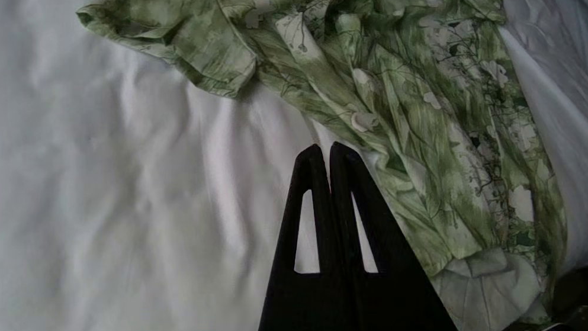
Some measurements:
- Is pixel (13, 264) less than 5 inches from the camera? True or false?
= false
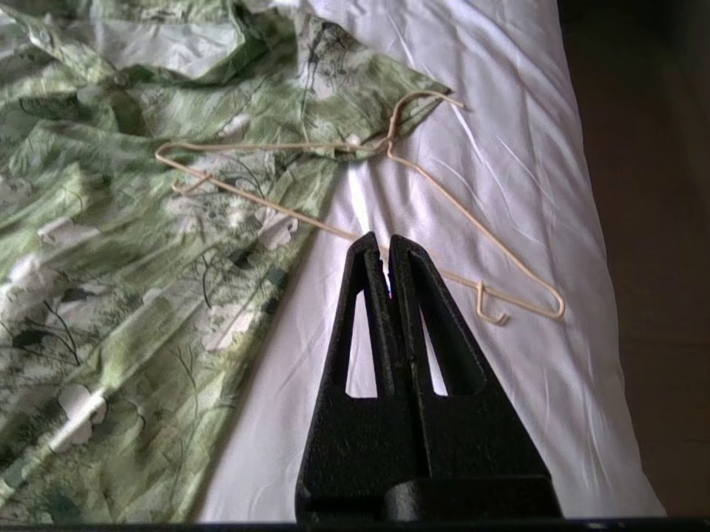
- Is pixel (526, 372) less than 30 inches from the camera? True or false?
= true
